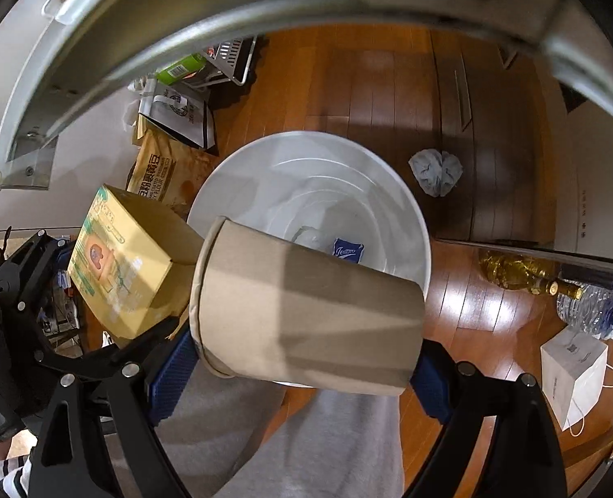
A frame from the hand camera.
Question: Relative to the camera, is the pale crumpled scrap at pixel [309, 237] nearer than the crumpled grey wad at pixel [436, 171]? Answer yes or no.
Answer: yes

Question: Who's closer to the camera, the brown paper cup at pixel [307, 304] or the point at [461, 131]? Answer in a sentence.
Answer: Of the brown paper cup at pixel [307, 304] and the point at [461, 131], the lower depth value goes to the brown paper cup at pixel [307, 304].

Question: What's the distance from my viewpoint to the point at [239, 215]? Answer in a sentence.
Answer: The camera is separated from the point at [239, 215] by 34.6 cm.

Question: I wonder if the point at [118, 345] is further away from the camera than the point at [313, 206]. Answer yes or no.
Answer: no

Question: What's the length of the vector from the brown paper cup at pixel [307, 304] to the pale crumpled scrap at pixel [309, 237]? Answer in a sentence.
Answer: From the brown paper cup at pixel [307, 304] to the pale crumpled scrap at pixel [309, 237] it is 36.2 cm.

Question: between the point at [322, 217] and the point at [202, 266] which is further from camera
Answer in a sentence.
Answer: Comparing how far the point at [322, 217] and the point at [202, 266] are from the camera, the farther is the point at [322, 217].

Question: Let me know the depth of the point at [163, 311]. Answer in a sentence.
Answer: From where the picture was taken, the point at [163, 311] is about 12.7 cm away.

